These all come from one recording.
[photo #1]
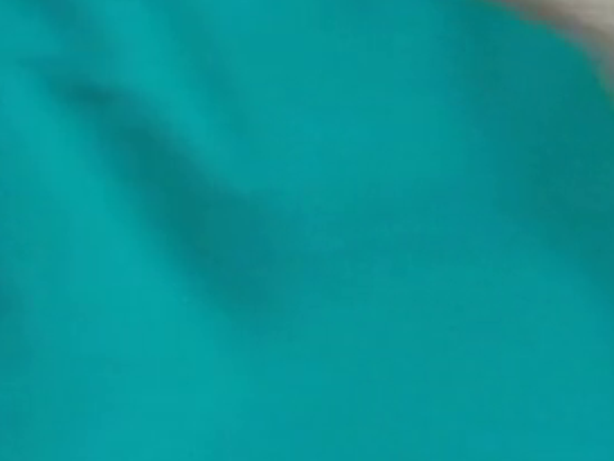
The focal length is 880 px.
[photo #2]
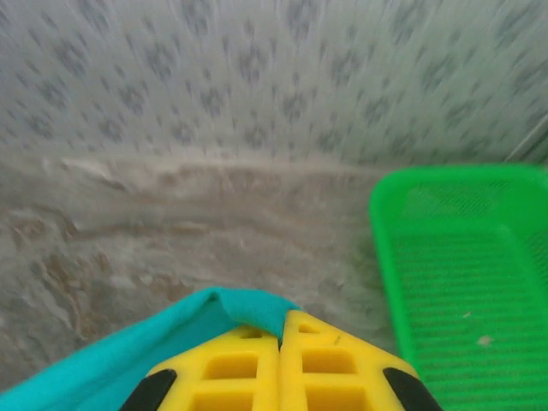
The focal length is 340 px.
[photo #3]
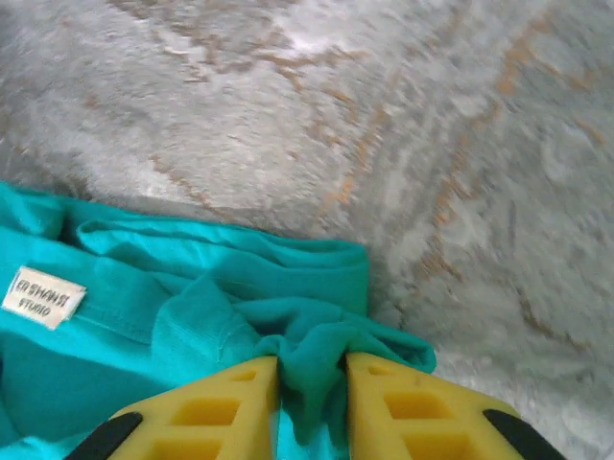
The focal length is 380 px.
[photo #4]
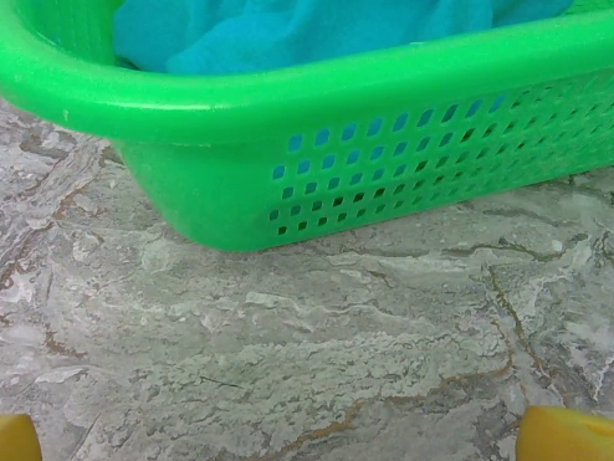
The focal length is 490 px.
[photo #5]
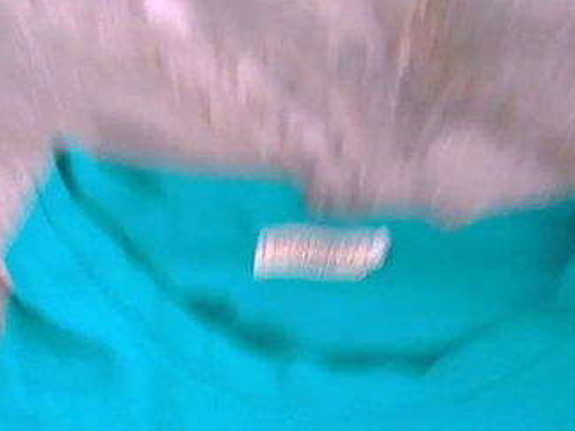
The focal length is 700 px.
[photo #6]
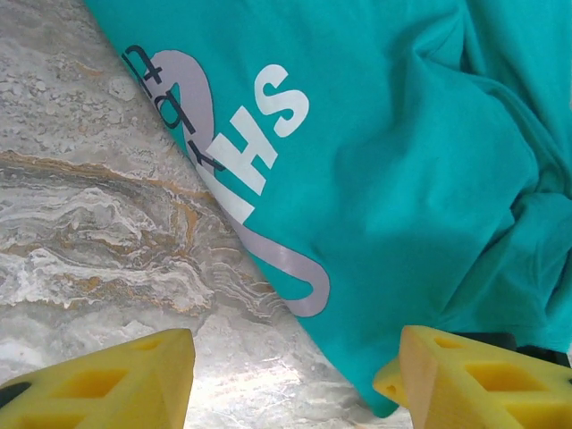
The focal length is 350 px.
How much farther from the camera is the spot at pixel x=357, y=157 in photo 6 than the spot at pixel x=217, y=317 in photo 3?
7.6 cm.
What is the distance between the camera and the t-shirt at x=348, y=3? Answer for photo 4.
Roughly 16.8 cm.
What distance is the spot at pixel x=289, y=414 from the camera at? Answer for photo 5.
Roughly 24.5 cm.
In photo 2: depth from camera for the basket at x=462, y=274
Roughly 44.0 cm.
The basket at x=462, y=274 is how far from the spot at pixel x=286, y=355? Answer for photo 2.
Roughly 45.0 cm.
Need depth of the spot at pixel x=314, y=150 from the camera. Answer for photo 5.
Roughly 28.0 cm.
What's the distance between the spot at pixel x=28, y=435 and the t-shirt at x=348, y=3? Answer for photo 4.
Roughly 15.6 cm.
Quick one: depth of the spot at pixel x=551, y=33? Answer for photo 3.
Roughly 8.7 cm.
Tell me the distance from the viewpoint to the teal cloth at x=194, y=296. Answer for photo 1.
Roughly 24.0 cm.
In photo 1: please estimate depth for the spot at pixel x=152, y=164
Roughly 25.5 cm.
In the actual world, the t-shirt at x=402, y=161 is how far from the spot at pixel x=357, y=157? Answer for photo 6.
Roughly 2.3 cm.
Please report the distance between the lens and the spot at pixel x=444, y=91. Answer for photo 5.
Roughly 27.4 cm.
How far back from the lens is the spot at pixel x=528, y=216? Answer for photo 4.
Roughly 20.4 cm.
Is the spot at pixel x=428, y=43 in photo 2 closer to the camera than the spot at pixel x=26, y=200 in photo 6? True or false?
False.
